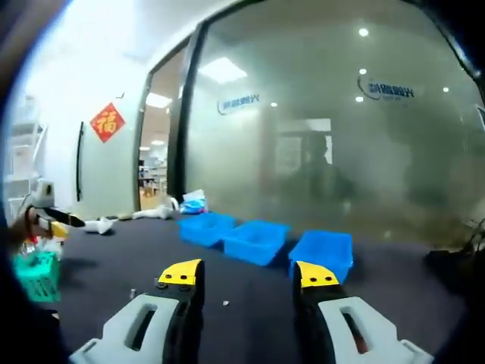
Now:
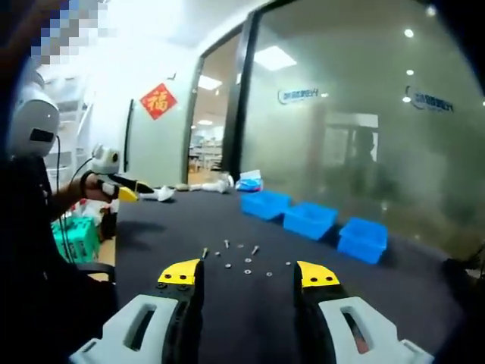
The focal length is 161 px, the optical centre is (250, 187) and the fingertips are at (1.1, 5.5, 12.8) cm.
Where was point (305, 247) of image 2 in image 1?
[252, 275]
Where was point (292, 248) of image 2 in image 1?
[238, 277]
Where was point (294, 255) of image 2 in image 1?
[241, 284]
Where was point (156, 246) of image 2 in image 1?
[93, 285]
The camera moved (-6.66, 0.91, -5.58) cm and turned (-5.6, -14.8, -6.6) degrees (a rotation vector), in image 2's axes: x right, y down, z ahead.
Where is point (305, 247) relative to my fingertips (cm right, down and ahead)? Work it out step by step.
Same point in image 1: (252, 275)
Lens distortion: too large to triangulate
Estimated depth ≈ 33.5 cm
Right of the camera ≈ 12.7 cm
Down from the camera ≈ 13.9 cm
Offset = (right, down, depth) − fingertips = (12.7, 13.9, 33.5) − (1.1, 5.5, 12.8) = (11.6, 8.4, 20.7) cm
Between the fingers? no
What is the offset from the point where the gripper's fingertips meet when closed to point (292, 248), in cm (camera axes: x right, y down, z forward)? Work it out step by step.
Same point in image 1: (238, 277)
Lens distortion: too large to triangulate
Estimated depth ≈ 33.2 cm
Right of the camera ≈ 9.5 cm
Down from the camera ≈ 13.7 cm
Offset = (right, down, depth) − fingertips = (9.5, 13.7, 33.2) − (1.1, 5.5, 12.8) = (8.4, 8.2, 20.4) cm
Between the fingers? no
